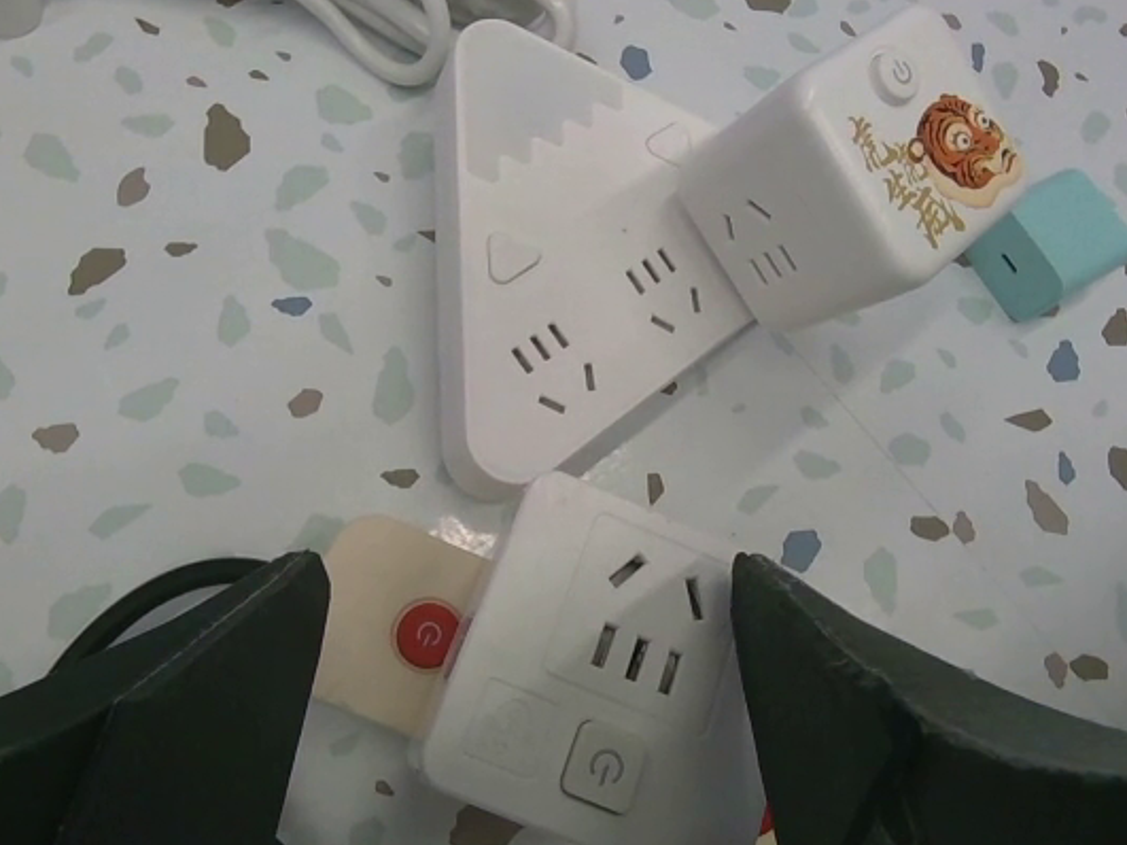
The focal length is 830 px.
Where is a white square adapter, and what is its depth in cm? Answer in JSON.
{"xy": [588, 714], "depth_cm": 13.9}
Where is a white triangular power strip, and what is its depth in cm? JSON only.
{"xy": [584, 289], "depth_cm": 23.0}
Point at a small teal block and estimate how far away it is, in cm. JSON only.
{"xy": [1064, 236], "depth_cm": 28.5}
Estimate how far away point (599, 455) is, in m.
0.254
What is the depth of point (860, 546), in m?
0.261
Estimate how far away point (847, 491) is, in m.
0.266
